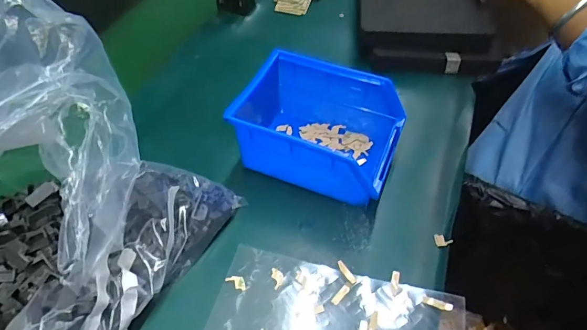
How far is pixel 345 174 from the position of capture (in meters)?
0.327

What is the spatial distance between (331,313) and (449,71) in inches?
12.73

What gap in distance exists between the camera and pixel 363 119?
40.1 cm

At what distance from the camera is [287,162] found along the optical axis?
13.93 inches

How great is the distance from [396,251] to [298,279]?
0.087 meters

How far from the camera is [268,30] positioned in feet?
1.774

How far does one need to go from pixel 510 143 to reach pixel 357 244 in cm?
40.0

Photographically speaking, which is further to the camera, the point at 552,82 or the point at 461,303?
the point at 552,82

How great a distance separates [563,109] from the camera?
0.533 meters

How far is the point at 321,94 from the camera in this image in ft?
1.331

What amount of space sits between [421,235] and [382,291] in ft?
0.225

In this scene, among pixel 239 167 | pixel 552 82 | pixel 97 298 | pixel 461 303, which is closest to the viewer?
pixel 97 298

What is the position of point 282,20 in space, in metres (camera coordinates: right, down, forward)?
(-0.015, -0.197, 0.552)

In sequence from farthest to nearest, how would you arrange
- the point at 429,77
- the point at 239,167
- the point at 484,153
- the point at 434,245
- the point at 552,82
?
the point at 484,153 → the point at 552,82 → the point at 429,77 → the point at 239,167 → the point at 434,245

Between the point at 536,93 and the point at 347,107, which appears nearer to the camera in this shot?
the point at 347,107

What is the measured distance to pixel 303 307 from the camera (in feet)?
1.001

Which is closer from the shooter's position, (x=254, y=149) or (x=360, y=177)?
(x=360, y=177)

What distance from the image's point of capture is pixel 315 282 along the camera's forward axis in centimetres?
31.7

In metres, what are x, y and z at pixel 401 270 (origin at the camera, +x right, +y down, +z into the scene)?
(0.088, 0.085, 0.328)

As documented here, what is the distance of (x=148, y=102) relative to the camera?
1.442 ft

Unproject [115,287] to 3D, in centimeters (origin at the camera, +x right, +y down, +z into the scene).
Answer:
(-12.0, 8.2, 27.3)

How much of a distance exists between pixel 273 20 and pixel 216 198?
31.2cm

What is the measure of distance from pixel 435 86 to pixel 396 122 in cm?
13.9
